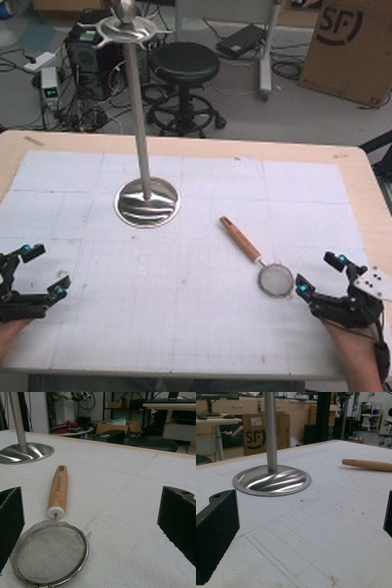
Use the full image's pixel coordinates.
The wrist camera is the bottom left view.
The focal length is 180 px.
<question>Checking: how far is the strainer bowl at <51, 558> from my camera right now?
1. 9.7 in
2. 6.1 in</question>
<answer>2</answer>
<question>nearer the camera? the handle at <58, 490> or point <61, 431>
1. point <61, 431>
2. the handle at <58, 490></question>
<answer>2</answer>
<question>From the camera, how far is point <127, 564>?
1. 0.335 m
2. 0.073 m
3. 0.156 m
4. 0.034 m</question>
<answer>3</answer>
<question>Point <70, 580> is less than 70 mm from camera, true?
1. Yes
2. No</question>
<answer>2</answer>
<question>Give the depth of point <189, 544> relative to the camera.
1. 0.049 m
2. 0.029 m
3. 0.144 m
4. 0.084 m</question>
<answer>4</answer>
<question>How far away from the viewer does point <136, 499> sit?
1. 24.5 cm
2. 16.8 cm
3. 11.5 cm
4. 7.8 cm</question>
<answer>1</answer>
